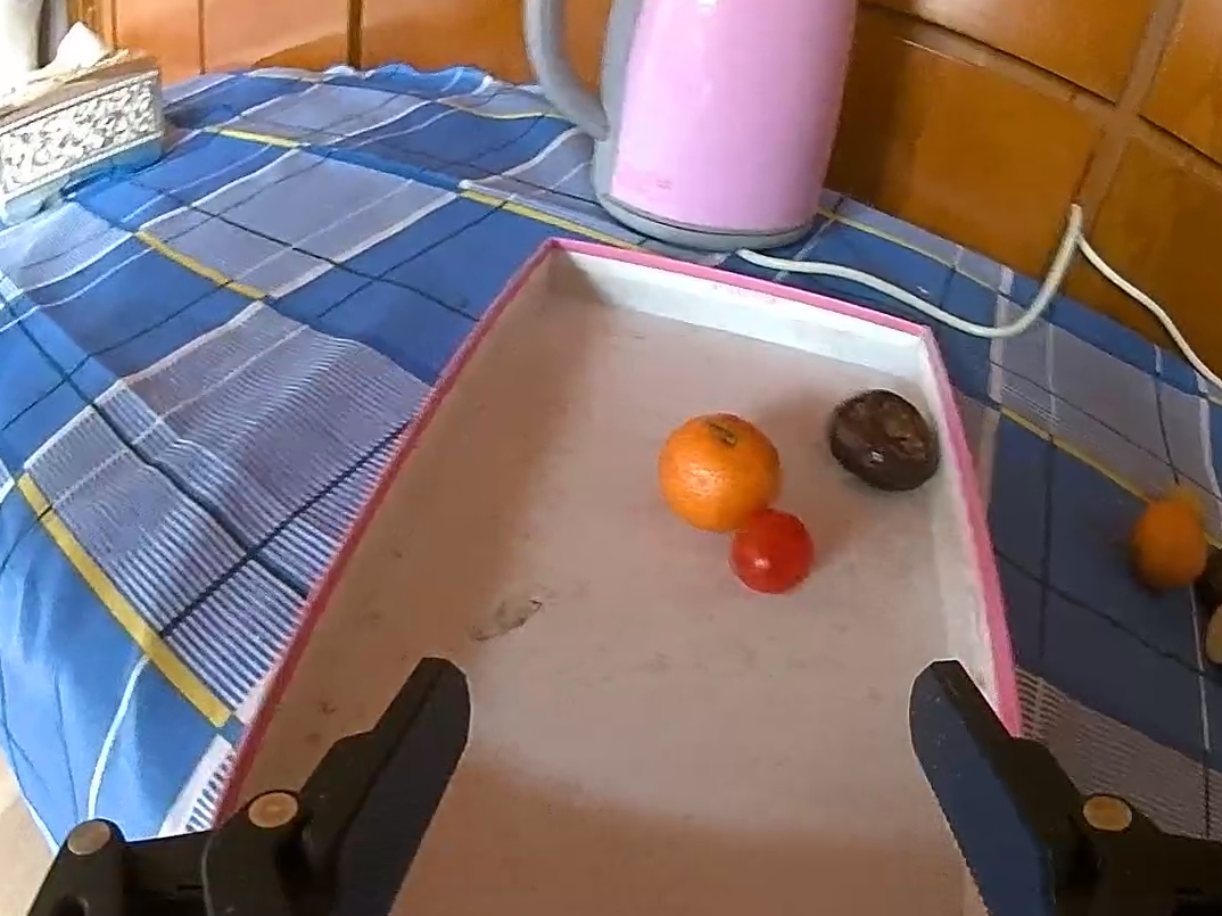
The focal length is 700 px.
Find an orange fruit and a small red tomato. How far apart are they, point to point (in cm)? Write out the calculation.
Orange fruit: at (721, 467), depth ≈ 21.8 cm
Small red tomato: at (771, 549), depth ≈ 21.1 cm
Offset across the image ≈ 2.9 cm
Depth offset = 21.8 - 21.1 = 0.7 cm
Distance = sqrt(offset across the image^2 + depth offset^2) = sqrt(2.9^2 + 0.7^2) = 3.0 cm
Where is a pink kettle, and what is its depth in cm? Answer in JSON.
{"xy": [708, 122], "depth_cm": 34.9}
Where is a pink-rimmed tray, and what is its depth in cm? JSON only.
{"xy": [690, 847], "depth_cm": 16.1}
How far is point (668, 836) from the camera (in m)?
0.16
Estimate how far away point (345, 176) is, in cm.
41.7
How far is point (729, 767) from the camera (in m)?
0.18
